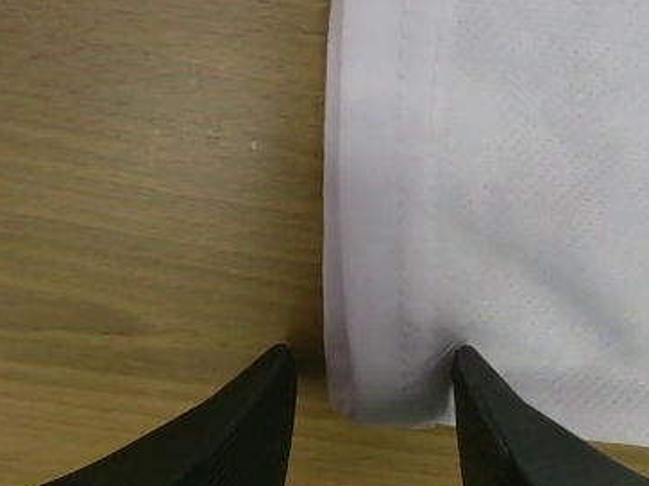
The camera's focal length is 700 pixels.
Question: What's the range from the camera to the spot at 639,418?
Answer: 5.9 inches

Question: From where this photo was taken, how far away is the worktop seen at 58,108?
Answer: 5.4 inches

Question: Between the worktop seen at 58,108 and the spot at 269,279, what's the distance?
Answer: 2.0 inches

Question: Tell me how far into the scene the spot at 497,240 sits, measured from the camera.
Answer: 5.4 inches

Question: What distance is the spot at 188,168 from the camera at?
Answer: 5.5 inches

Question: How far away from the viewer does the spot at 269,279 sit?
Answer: 5.8 inches

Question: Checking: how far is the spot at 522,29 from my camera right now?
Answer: 4.7 inches

